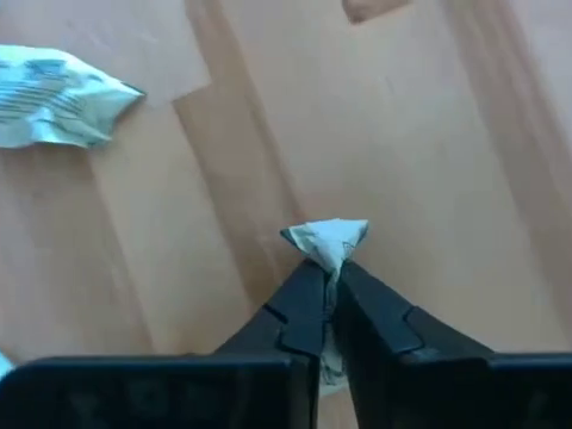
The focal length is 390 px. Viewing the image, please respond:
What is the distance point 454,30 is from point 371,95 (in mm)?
29

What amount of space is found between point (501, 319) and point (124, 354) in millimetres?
108

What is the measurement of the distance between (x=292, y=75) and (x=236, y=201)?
40mm

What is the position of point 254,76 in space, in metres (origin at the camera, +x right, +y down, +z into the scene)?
(-0.009, -0.040, 0.113)

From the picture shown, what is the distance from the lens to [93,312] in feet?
0.387

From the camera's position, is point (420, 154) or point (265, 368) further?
point (420, 154)

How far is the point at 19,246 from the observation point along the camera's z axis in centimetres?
12.1

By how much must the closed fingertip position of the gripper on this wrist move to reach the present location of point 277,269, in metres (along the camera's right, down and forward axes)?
(-0.017, -0.002, 0.002)

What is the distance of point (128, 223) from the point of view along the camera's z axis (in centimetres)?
11.7

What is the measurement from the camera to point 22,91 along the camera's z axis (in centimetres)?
11.2

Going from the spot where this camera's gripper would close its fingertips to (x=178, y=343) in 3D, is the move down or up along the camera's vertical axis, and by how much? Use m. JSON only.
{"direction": "down", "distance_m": 0.020}

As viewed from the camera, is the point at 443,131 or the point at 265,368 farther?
the point at 443,131

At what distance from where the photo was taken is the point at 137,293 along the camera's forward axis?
116 millimetres

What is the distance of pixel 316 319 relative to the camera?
70mm

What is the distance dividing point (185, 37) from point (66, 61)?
35 mm

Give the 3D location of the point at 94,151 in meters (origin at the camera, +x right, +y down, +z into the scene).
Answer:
(-0.058, -0.019, 0.119)

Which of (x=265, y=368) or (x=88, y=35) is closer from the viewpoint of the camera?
(x=265, y=368)

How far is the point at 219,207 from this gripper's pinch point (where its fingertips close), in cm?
3.9

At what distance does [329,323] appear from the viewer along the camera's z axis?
0.099m

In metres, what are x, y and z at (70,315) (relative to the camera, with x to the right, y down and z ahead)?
(-0.065, 0.030, 0.119)

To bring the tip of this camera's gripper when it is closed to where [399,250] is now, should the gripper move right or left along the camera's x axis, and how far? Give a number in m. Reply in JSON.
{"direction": "right", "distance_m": 0.017}

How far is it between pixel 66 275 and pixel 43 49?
0.067 metres

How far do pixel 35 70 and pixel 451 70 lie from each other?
4.65 inches

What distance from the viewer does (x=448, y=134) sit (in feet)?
0.346

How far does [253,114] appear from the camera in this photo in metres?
0.113
